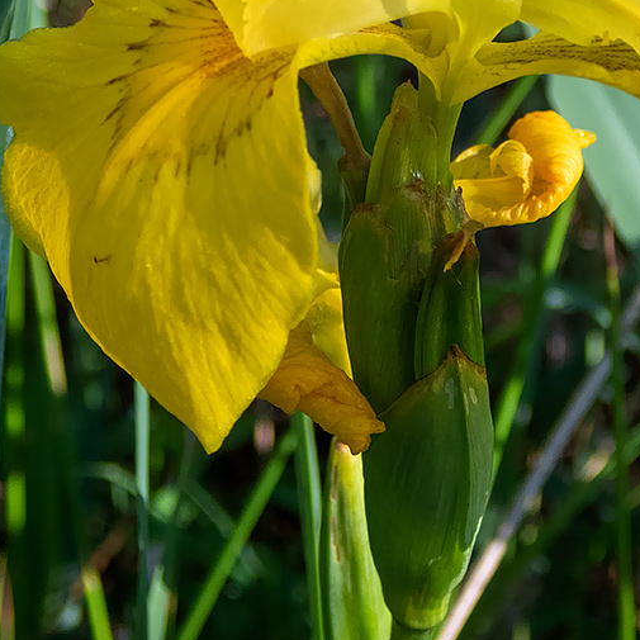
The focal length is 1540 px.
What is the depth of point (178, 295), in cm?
13.4
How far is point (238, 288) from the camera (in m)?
0.133
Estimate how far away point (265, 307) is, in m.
0.133
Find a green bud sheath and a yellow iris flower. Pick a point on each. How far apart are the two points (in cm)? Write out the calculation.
Green bud sheath: at (430, 488), depth ≈ 14.8 cm
Yellow iris flower: at (232, 159), depth ≈ 13.6 cm
Offset in the image plane ≈ 3.6 cm
Depth offset = 14.8 - 13.6 = 1.2 cm
Total distance = √(offset in the image plane² + depth offset²) = √(3.6² + 1.2²) = 3.8 cm
